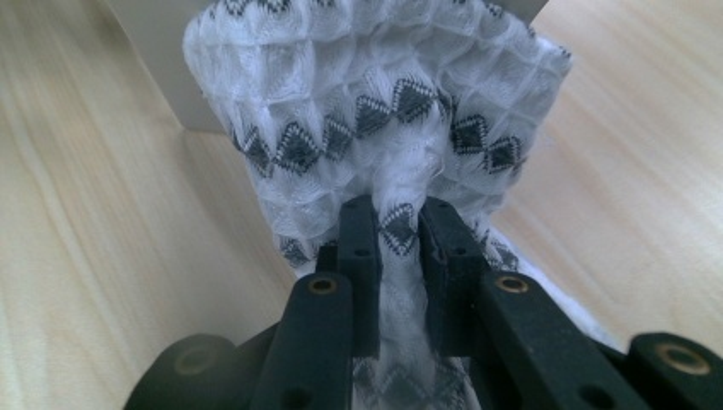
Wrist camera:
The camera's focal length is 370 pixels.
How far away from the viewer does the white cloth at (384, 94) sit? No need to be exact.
About 0.09 m.

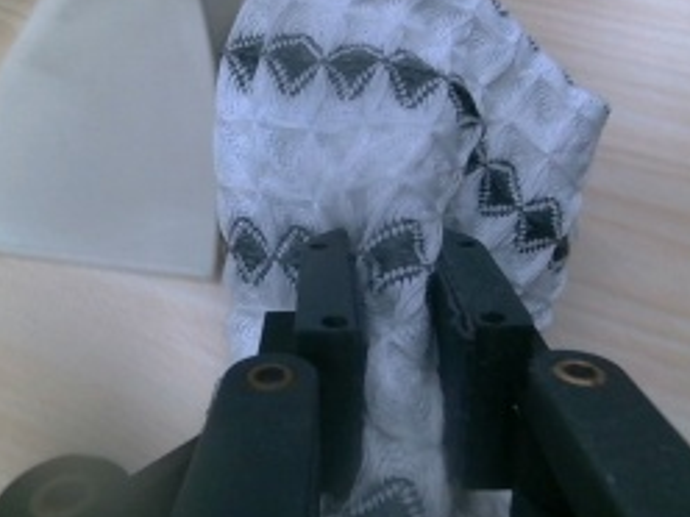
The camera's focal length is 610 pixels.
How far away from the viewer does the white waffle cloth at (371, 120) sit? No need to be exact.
About 0.09 m.

